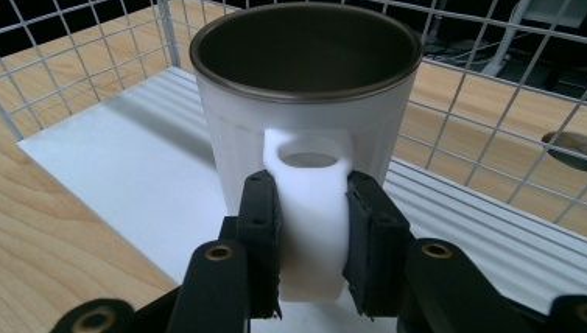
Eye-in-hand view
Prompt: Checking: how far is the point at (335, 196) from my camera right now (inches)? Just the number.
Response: 3.3

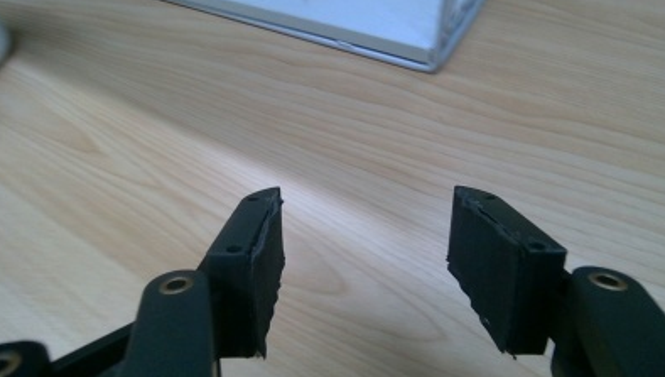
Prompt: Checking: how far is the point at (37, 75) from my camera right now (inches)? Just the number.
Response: 9.8

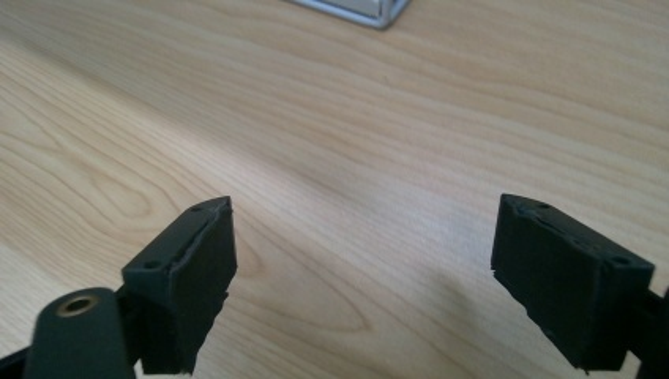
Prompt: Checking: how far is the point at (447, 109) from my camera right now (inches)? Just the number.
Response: 6.2

